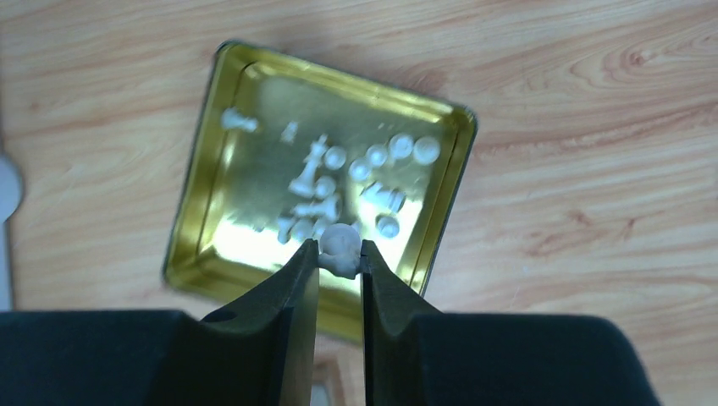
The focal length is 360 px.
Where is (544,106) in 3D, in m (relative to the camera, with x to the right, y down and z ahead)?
(0.143, -0.071, 0.273)

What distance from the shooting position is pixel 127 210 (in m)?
0.29

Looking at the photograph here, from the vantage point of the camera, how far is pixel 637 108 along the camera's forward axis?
0.27m

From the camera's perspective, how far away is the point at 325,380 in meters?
0.29

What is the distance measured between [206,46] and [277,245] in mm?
163

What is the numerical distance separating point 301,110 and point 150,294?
0.640 feet

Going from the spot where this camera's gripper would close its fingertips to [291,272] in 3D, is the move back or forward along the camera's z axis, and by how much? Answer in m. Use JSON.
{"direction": "back", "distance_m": 0.046}

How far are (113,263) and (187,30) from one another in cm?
19.5

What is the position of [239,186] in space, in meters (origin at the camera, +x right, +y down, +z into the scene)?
(-0.090, -0.011, 0.283)

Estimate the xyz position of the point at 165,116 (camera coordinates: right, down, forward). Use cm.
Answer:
(-14.9, -6.6, 28.3)

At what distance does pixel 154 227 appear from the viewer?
0.29 metres

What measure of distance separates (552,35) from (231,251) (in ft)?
0.97

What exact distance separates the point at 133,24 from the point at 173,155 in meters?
0.10

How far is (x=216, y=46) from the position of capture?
0.28 metres

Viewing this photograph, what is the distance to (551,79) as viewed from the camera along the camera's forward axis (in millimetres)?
271

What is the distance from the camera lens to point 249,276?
28.7cm

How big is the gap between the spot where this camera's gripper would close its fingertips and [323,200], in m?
0.13

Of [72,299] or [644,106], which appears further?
[72,299]

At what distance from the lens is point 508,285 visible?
28.7cm

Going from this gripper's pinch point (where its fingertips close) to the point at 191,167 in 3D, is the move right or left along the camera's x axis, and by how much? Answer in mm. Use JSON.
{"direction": "left", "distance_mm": 99}

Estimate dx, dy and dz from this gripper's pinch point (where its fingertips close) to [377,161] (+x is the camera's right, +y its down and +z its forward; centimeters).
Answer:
(2.2, -4.9, 12.4)

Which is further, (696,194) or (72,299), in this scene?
(72,299)

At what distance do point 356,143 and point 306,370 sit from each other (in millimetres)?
206

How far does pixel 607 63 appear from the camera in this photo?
0.27 m
